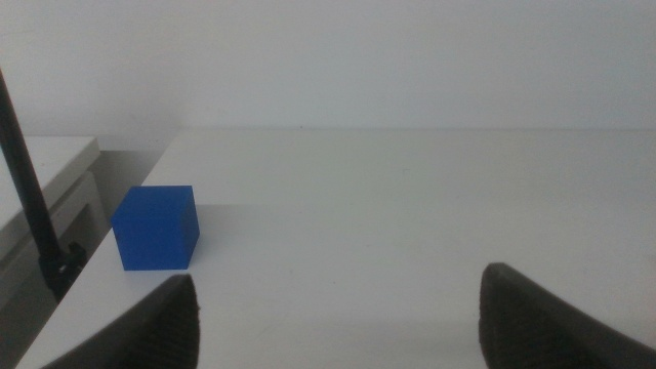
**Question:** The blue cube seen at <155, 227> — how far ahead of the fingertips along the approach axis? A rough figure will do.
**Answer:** 23 centimeters

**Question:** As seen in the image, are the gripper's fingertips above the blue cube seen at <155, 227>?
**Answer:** no

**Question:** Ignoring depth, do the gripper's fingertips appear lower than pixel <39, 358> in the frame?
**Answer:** no

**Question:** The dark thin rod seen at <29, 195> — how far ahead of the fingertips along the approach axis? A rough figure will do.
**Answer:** 31 centimeters

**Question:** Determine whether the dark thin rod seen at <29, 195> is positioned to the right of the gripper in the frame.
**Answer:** no

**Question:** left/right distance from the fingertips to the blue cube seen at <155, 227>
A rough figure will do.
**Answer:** left 14 centimeters

